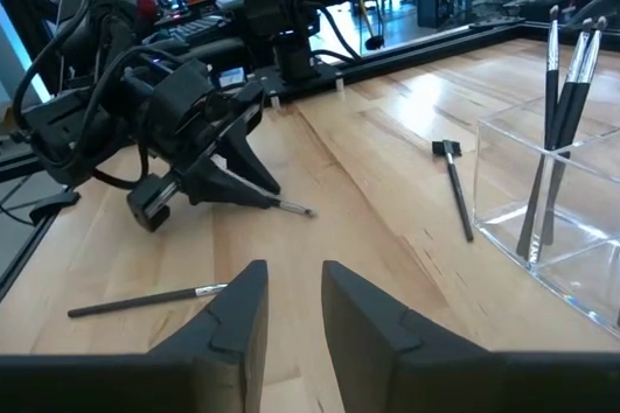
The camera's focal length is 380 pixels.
**Along the gripper's pointing direction, would the slim makeup brush located at (569, 128) lie beyond a 0.09 m advance? (yes/no)**
yes

**in the cam frame, jaws up or down toward the slim makeup brush located at (569, 128)
Reply in plain English.**
To point right at the slim makeup brush located at (569, 128), the image-frame shift for the gripper is up.

**what sideways move puts the gripper in line with the slim makeup brush located at (569, 128)? No need to be exact. Reply in plain English.**
The left/right displacement of the slim makeup brush located at (569, 128) relative to the tool tip is 0.17 m right.

**How far are the pincers' tips from the dark-handled brush located at (446, 147)? No need to be exact. Reply in plain English.**
The Euclidean distance from the gripper fingertips to the dark-handled brush located at (446, 147) is 0.31 m.

